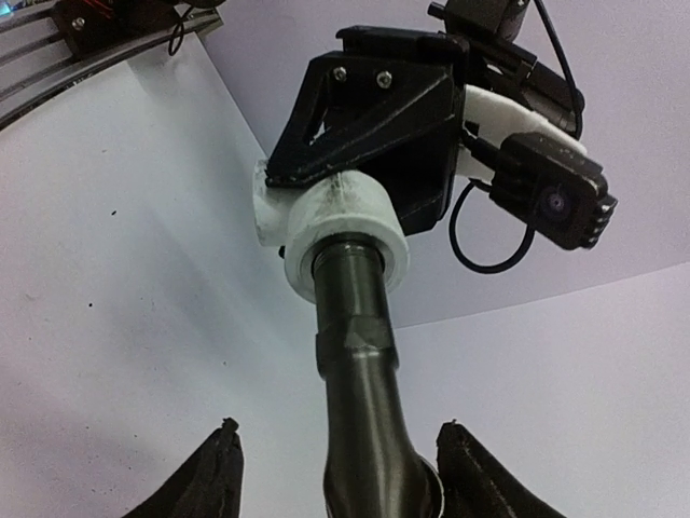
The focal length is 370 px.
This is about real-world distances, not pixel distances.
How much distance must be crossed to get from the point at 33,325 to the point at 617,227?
2.997 ft

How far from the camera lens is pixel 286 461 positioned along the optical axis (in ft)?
1.484

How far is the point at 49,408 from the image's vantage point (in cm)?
20.1

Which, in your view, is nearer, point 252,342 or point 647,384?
point 252,342

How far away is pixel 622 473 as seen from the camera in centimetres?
43.2

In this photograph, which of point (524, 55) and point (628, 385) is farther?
point (628, 385)

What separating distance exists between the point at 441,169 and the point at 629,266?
32.08 inches

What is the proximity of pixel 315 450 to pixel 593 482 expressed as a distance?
19.14 inches

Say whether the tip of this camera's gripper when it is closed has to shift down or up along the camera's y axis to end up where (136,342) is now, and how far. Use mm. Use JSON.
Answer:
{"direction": "down", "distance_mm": 23}

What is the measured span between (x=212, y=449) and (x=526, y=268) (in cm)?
78.7

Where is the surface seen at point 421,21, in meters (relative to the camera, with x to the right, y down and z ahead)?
(0.119, -0.340, 0.446)

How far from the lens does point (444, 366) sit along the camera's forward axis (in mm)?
767

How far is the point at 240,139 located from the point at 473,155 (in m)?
0.449

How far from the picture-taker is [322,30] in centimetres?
47.3

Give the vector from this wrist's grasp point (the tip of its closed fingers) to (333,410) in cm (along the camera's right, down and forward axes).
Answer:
(-0.3, -1.9, -1.9)

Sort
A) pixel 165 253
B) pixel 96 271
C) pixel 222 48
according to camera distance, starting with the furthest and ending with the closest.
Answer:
pixel 222 48
pixel 165 253
pixel 96 271

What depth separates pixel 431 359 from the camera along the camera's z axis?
2.601 feet

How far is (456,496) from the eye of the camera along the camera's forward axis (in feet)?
0.236

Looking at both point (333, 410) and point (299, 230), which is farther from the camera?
point (299, 230)

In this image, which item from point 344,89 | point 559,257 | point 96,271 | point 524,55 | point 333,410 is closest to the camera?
point 333,410

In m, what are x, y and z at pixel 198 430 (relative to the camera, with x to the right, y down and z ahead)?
(-0.141, 0.174, 0.335)

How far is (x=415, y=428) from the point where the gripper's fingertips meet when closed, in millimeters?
673

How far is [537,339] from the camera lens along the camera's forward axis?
71.5cm

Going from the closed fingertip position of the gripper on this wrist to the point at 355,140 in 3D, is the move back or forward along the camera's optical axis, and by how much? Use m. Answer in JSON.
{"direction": "forward", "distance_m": 0.027}

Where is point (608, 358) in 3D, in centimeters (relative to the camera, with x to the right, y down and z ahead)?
(55.3, 20.2, 60.0)

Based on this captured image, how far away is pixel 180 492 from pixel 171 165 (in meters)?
0.394

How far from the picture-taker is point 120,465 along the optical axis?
0.788 ft
